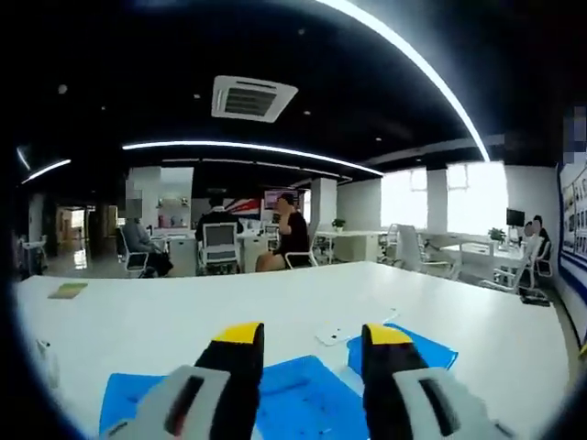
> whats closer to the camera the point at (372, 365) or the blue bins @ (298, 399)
point at (372, 365)
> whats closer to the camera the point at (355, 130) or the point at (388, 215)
point at (355, 130)
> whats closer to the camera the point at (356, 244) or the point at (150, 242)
point at (150, 242)
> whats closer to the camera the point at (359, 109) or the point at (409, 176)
point at (359, 109)
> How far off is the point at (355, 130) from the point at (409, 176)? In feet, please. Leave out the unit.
8.0
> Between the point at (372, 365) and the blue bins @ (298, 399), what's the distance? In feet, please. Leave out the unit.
0.8
